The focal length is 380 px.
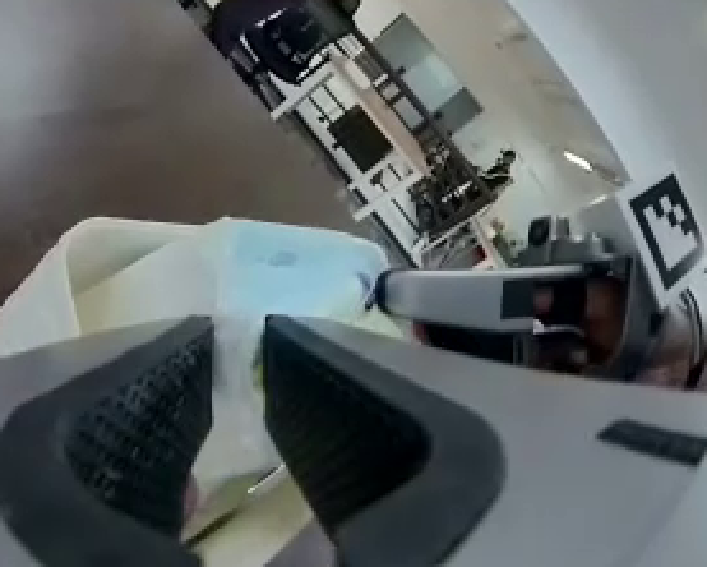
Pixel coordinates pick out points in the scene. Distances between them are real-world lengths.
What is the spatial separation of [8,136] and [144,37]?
31.4cm

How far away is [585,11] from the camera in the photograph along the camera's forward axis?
276.8 centimetres

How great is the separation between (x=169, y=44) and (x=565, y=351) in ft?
1.87

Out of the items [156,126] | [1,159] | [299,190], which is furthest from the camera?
[299,190]

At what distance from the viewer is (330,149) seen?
11.866 feet

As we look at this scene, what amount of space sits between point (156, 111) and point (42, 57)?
13.8 cm

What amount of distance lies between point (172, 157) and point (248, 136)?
0.679 feet

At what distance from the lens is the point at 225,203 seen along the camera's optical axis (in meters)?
0.39

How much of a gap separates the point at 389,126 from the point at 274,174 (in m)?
2.21

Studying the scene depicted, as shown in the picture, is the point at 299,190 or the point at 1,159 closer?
the point at 1,159

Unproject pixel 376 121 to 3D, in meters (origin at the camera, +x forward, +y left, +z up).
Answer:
(2.362, -0.184, 1.008)

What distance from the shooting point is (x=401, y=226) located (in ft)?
13.97

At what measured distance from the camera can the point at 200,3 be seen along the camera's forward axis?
104.64 inches

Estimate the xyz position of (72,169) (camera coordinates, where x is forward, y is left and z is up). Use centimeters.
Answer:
(21.9, 19.8, 6.9)

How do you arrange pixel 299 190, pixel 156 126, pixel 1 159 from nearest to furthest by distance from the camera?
pixel 1 159 → pixel 156 126 → pixel 299 190

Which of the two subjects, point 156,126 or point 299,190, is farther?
point 299,190

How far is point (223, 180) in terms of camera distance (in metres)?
0.40

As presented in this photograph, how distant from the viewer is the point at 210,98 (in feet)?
1.53

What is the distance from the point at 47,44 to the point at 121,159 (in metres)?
0.14

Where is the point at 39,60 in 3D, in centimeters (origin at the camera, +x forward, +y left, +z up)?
(21.3, 26.2, 17.3)

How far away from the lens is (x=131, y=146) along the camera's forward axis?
286 millimetres

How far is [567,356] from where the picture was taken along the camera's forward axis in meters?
0.22
